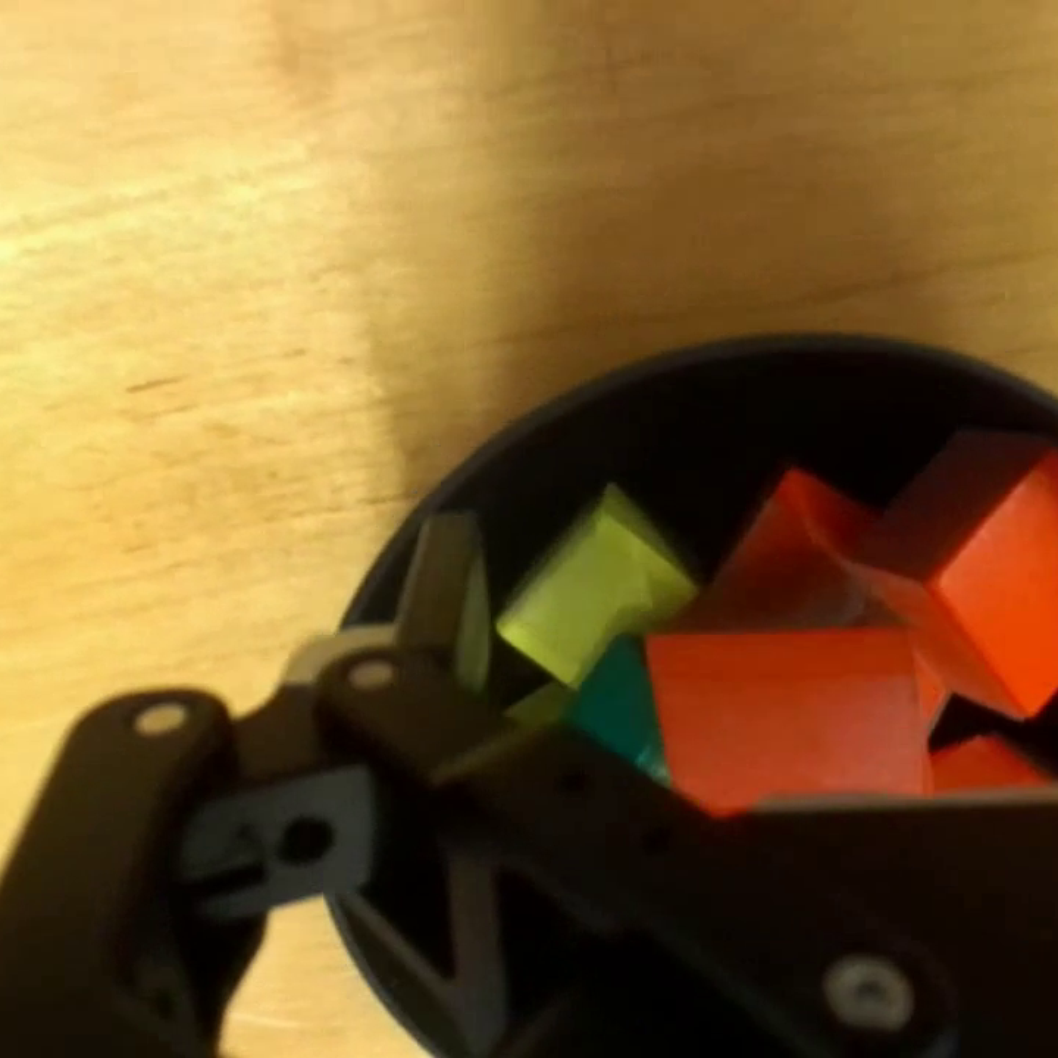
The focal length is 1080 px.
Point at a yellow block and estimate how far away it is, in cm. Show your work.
Position in the image: (592, 587)
Edge pixels: (530, 661), (656, 535)
Size in pixels = √((656 − 530)² + (661 − 535)²) = 178 px
Actual size ≈ 3.6 cm
Distance from the camera = focal length × actual size ÷ size in pixels = 1080 × 3.6 ÷ 178 = 21.8 cm
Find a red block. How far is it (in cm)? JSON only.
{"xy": [789, 716], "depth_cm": 18.6}
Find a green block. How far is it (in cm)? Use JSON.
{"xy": [619, 698], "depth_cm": 20.5}
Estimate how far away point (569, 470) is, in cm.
23.1
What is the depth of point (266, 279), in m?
0.236
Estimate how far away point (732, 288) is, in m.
0.235
